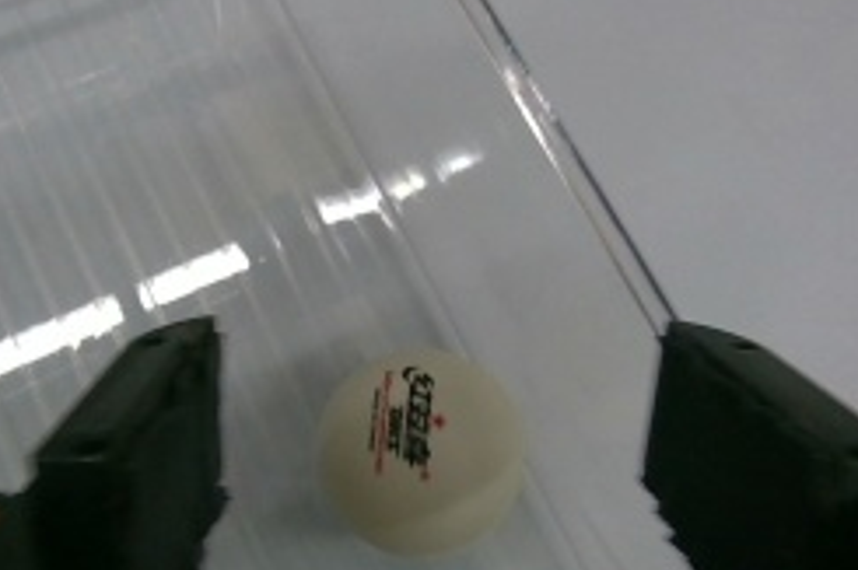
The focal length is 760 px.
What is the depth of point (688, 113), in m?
0.20
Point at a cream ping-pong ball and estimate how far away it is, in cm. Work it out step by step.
Location: (421, 428)
Edge pixels: (421, 351), (421, 554)
Size in the image = 554 - 351 = 203 px
Real size: about 3.9 cm
Depth = focal length * real size / size in the image = 760 * 3.9 / 203 = 14.6 cm
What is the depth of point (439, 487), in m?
0.14
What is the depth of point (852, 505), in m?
0.07
